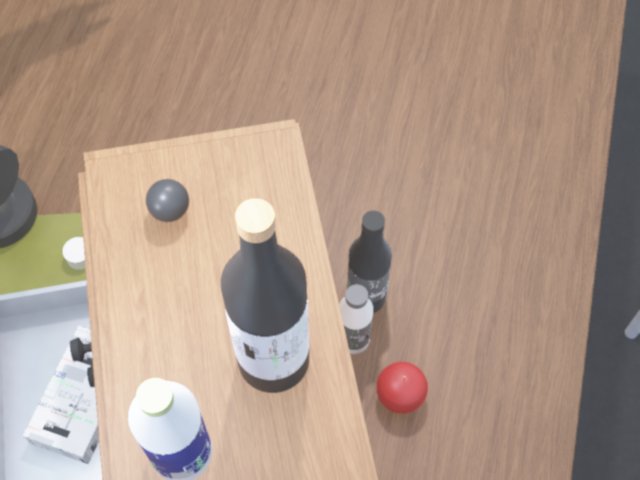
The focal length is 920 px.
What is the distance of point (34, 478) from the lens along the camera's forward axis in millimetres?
1253

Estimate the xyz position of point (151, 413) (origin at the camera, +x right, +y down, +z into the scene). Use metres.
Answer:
(-0.141, 0.145, 0.772)

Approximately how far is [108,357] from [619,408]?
139.5cm

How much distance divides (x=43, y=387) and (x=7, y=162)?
1.082ft

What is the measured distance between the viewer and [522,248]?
143.7 centimetres

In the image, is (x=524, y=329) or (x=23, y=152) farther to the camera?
(x=23, y=152)

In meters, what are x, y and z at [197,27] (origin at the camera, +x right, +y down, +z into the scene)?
(-0.220, -0.381, 1.655)

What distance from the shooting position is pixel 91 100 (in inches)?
62.11

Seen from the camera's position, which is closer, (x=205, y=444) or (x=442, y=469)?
(x=205, y=444)

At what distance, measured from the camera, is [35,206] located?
145.8 cm

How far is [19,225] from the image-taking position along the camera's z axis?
142.2 cm

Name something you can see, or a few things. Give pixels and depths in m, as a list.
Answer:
- bottle [266, 303]: 0.781 m

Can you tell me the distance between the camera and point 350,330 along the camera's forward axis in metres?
1.280

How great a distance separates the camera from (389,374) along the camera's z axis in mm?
1273

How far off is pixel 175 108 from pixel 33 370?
1.658 ft

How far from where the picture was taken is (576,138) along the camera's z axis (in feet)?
5.039

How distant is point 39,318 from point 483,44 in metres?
0.885

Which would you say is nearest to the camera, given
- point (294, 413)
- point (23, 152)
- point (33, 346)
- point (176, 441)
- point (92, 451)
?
point (176, 441)
